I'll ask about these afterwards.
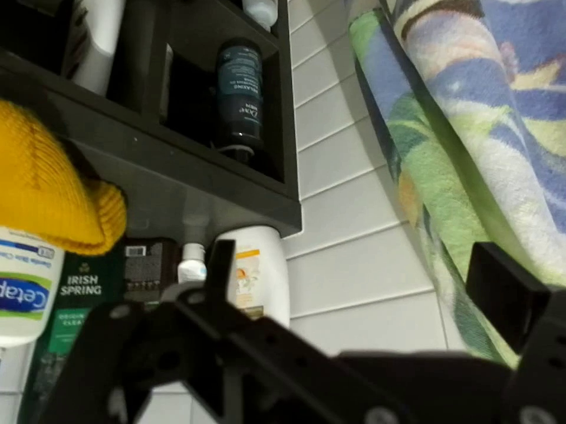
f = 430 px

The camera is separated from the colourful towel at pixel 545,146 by 10.8 inches.
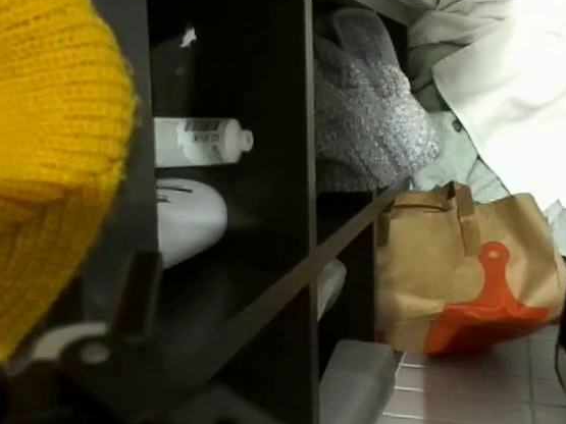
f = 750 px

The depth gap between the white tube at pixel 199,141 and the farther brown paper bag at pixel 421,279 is 13.5 inches.
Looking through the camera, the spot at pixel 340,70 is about 26.9 inches away.
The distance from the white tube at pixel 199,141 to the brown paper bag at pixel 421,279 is 16.6 inches.
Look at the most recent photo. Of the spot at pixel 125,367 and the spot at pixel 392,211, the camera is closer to the spot at pixel 125,367.
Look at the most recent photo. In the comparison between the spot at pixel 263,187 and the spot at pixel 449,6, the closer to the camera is the spot at pixel 263,187.
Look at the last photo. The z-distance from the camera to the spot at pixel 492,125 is 40.2 inches.
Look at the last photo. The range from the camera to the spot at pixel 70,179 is 8.0 inches.
